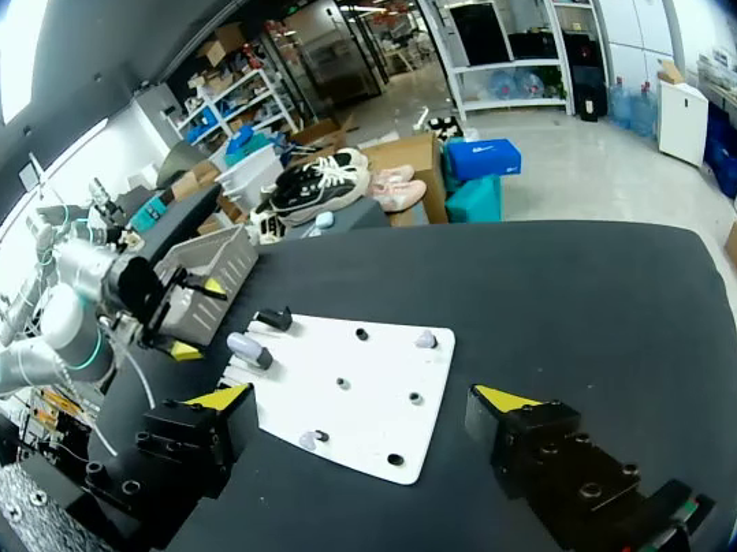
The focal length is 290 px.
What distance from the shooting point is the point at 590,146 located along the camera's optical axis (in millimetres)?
1592

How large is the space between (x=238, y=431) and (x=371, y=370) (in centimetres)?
21.7

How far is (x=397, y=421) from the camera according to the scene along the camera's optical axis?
23.9cm

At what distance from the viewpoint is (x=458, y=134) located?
143.4 cm

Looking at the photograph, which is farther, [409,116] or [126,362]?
[409,116]

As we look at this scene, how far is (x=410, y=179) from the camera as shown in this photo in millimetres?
1065

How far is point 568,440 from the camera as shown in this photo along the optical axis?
5.4cm

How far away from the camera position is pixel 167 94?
3.575m

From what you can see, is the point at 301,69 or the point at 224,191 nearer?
the point at 224,191

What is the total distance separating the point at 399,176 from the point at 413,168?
12.6 centimetres

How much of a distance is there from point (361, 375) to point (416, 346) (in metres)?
0.064

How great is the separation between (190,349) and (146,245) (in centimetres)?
149.6

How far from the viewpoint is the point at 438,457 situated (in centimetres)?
20.9

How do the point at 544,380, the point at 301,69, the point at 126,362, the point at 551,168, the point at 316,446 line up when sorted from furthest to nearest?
the point at 301,69, the point at 551,168, the point at 126,362, the point at 316,446, the point at 544,380

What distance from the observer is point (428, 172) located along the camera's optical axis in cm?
104.2

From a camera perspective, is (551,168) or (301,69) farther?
(301,69)

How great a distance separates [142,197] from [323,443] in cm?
502.9

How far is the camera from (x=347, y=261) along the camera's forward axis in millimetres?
437

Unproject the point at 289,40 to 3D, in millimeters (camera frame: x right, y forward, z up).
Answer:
(-985, 2658, 3017)

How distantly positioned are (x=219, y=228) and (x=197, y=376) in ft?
4.682

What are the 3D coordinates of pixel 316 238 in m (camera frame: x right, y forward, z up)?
(-0.095, 0.523, 0.070)

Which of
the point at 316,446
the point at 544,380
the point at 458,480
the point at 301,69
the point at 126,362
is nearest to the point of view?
the point at 458,480

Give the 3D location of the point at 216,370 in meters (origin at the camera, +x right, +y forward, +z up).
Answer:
(-0.235, 0.386, -0.147)
